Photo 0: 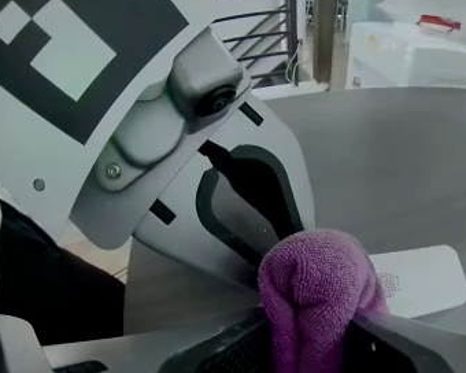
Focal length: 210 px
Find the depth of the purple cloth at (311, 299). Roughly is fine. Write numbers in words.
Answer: Seven centimetres.
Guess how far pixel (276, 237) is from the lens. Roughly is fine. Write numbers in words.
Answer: Seventeen centimetres.
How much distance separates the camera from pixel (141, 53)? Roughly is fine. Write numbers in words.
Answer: Six centimetres.
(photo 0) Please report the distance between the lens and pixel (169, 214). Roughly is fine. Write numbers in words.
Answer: Ten centimetres.
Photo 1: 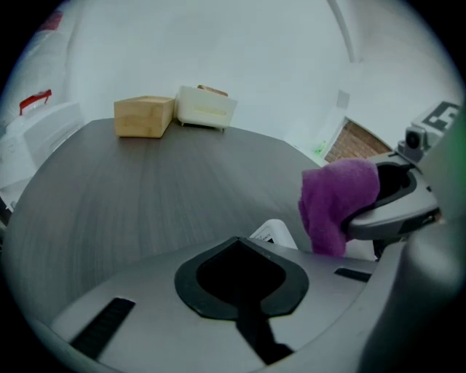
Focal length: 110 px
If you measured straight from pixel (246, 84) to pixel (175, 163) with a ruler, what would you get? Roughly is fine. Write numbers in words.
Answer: Fifty-four centimetres.
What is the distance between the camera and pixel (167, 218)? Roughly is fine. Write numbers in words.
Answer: Ten centimetres.
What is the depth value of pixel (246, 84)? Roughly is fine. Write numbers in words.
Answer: Forty-two centimetres.
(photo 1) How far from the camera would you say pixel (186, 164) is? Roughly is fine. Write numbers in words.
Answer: Eighteen centimetres.
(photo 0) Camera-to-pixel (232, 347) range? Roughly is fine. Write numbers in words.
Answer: Six centimetres.
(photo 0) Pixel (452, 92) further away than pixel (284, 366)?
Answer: Yes.
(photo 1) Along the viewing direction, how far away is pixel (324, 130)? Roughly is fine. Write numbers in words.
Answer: One hundred six centimetres.
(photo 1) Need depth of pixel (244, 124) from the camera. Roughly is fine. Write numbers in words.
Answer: Fifty-eight centimetres.
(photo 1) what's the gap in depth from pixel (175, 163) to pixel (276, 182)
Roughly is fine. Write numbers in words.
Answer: Seven centimetres.
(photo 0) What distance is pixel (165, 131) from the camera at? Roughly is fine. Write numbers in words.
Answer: Eight centimetres.
